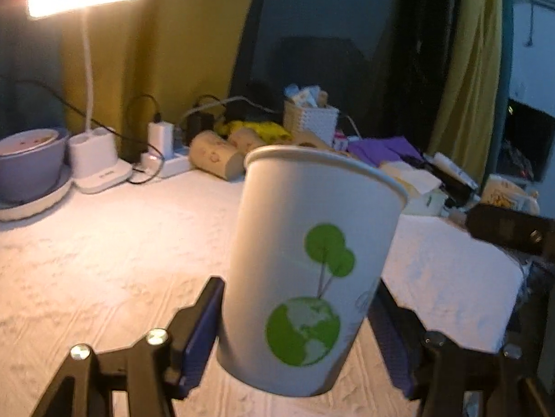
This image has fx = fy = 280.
To move the desk lamp closer to the middle of the picture, which way would it have to go, left or right? Right
Would the left-right distance between the white paper cup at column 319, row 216 and the desk lamp start shrinking if the white paper cup rolled toward the right of the picture? No
Dragging both straight at the camera, does the desk lamp reach it before the white paper cup? No
